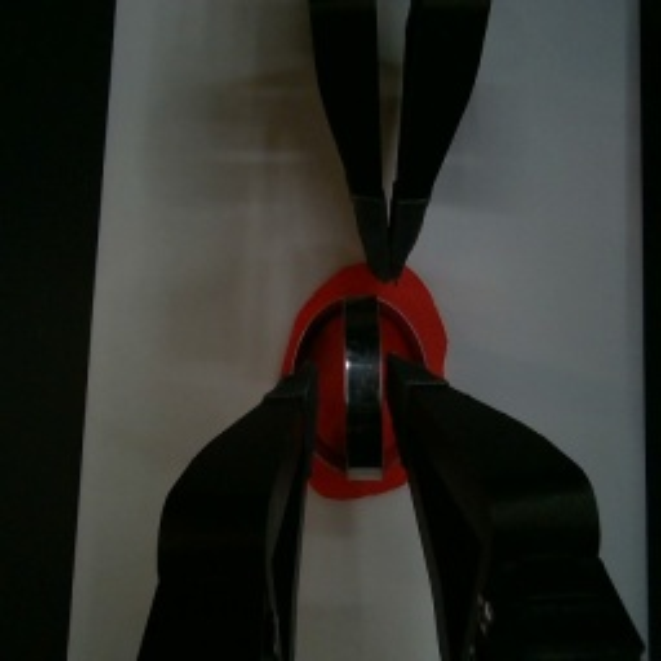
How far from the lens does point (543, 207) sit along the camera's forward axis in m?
0.18

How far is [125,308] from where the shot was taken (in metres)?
0.19

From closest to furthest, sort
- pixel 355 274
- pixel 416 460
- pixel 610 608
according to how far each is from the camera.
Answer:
pixel 610 608
pixel 416 460
pixel 355 274

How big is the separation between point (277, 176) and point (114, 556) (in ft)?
0.49

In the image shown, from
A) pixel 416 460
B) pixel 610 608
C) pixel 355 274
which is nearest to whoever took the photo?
pixel 610 608

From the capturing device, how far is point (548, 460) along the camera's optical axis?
77mm

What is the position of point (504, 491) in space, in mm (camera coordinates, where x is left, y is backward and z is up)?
(-31, -72, -21)

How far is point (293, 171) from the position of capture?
0.617ft

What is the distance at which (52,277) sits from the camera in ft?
0.62

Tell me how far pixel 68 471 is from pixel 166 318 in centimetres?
7.0

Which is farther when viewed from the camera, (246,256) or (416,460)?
(246,256)

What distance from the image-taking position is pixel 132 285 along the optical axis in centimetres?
18.8

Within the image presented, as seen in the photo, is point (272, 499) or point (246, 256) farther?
point (246, 256)

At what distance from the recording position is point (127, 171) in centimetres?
19.2

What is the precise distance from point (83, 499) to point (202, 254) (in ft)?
0.33

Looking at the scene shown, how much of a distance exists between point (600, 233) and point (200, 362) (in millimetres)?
187

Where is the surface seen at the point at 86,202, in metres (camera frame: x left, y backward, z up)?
(0.116, -0.192, 0.046)

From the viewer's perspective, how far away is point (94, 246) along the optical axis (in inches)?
7.50

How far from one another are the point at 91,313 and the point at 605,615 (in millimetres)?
203

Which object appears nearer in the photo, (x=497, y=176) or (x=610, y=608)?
(x=610, y=608)

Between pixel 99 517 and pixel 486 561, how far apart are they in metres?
0.18

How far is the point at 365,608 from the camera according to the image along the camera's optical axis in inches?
6.93

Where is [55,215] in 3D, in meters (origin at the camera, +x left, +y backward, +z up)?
(0.131, -0.192, 0.042)
